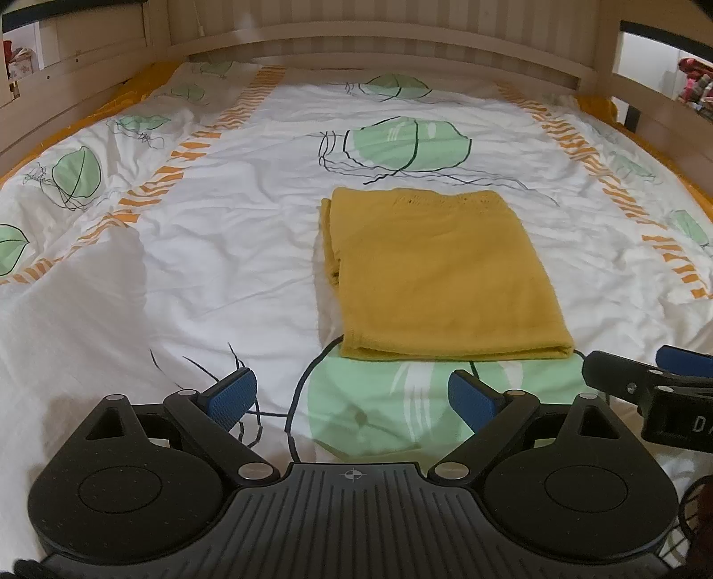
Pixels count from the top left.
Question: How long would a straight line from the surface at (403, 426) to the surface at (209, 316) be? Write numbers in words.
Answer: Seventeen centimetres

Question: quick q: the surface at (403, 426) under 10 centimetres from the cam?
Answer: No

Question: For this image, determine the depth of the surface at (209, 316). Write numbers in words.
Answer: Twenty-five centimetres

